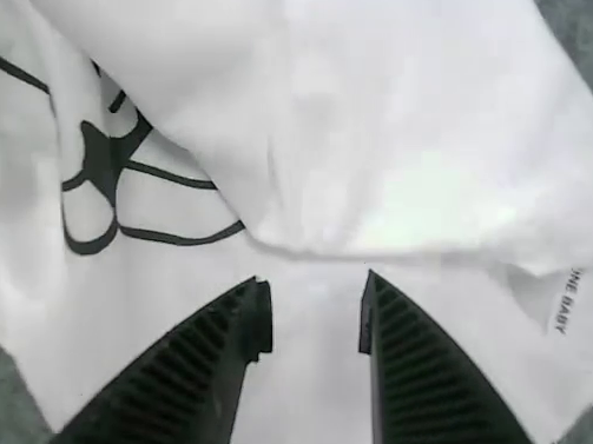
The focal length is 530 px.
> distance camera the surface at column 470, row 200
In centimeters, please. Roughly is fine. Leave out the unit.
17
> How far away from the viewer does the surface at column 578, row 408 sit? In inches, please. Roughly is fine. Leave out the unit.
8
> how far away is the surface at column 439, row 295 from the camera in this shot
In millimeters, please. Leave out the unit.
181
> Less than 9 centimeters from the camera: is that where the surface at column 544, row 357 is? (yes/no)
No.
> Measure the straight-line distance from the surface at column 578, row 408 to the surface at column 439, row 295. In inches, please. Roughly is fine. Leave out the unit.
3
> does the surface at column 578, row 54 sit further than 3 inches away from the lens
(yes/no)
Yes.
